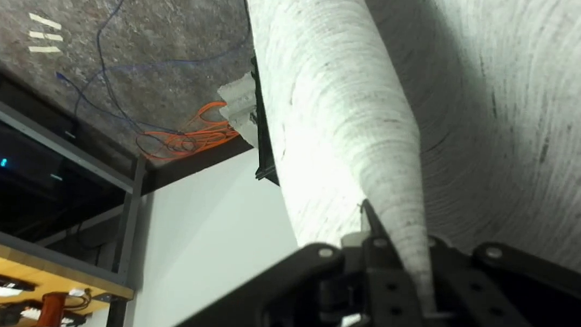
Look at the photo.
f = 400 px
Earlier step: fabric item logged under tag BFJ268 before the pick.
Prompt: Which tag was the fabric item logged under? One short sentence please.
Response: It was logged under tag BFJ268.

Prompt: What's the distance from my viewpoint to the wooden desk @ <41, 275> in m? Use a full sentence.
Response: The wooden desk @ <41, 275> has a depth from the camera of 1.55 m.

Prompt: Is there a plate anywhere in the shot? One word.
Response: No

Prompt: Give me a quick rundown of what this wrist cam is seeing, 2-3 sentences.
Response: A light grey, streaky fabric hangs across the middle and right of the view, with a dark gripper at the bottom edge up against it. On the left there's a grey floor with blue and orange cables, plus a white surface below them. A dark-framed unit and part of a wooden surface with small items show at the lower left.

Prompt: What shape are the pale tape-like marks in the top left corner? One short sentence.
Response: They're short, thin strips, roughly rectangular.

